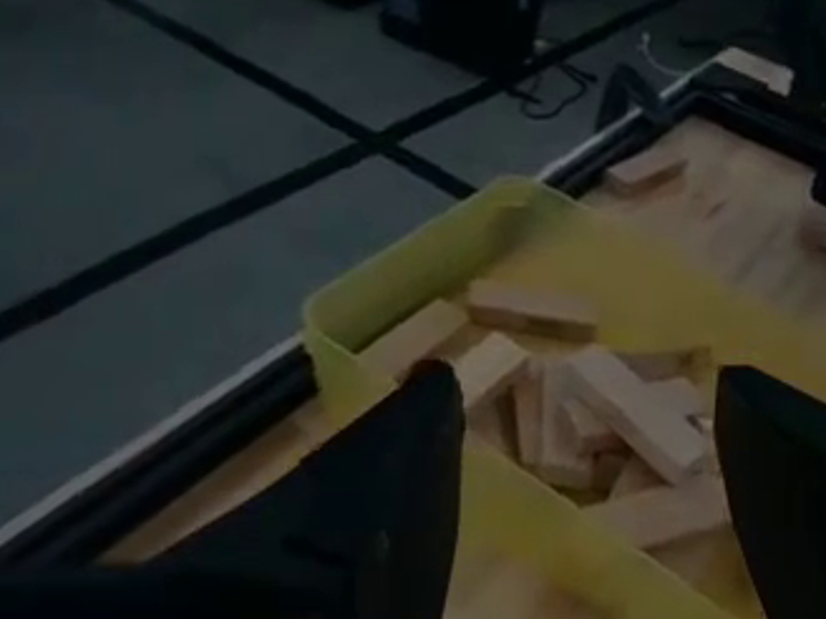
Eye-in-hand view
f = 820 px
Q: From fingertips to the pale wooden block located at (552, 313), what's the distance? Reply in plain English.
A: The separation between the fingertips and the pale wooden block located at (552, 313) measures 37.7 cm.
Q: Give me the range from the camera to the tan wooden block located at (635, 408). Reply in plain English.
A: Judging by eye, the tan wooden block located at (635, 408) is 38.2 cm from the camera.
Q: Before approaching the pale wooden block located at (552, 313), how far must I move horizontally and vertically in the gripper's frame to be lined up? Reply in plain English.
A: In the gripper frame, pointing the fingers straight at the pale wooden block located at (552, 313) calls for a shift of 0.4 cm to the right and 13.7 cm down.
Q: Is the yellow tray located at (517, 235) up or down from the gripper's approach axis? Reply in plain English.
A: In gripper coordinates, pointing straight at the yellow tray located at (517, 235) requires the gripper to move down.
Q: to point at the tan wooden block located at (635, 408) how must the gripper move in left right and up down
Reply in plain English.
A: The alignment correction needed for the tan wooden block located at (635, 408) in the tool frame is 4.0 cm to the right and 13.8 cm down.
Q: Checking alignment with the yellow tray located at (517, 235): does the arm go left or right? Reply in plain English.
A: Relative to the gripper, the yellow tray located at (517, 235) is on the left.
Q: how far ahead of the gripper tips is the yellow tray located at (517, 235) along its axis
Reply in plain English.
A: The approach depth from the fingertips to the yellow tray located at (517, 235) is about 39.8 cm.
